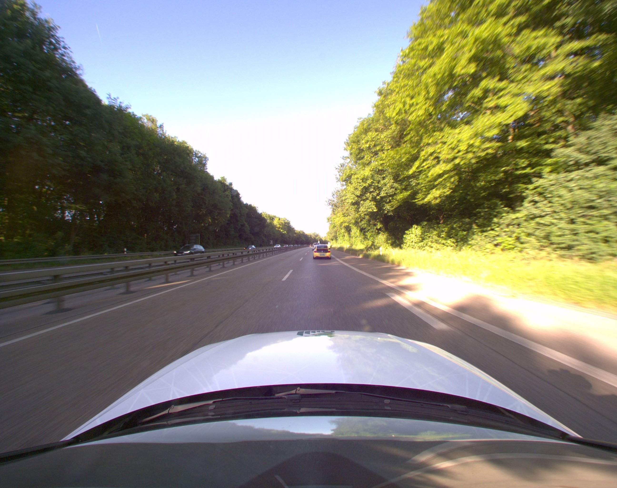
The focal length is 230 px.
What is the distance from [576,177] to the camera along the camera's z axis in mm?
8496

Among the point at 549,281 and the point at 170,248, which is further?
the point at 170,248

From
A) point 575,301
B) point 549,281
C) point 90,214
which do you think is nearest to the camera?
point 575,301

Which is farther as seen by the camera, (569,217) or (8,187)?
(8,187)

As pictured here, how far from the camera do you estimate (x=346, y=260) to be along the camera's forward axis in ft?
68.4

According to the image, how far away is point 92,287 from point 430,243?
64.5 feet

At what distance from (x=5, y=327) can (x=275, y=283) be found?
21.1 ft

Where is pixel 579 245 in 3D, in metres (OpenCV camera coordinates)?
(9.14, 0.11, 7.90)

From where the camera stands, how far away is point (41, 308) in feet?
20.1

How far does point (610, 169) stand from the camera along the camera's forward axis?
7848mm

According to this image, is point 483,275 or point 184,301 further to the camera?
point 483,275

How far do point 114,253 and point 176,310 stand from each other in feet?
98.2

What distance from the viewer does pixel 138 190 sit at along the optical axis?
25.7 m

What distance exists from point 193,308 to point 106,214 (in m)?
30.1

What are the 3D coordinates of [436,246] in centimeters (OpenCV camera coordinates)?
(954, 26, 1785)

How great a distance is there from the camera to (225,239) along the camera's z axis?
2403 inches

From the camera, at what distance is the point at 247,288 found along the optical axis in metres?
7.91

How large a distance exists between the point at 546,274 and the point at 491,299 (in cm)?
181

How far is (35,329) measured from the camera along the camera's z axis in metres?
4.30

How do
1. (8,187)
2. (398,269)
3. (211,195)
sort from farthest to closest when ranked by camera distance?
(211,195), (8,187), (398,269)

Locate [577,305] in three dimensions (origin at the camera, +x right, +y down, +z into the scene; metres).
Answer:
(6.15, 1.44, 5.37)

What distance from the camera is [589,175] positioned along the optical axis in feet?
27.5

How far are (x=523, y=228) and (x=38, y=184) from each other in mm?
35309
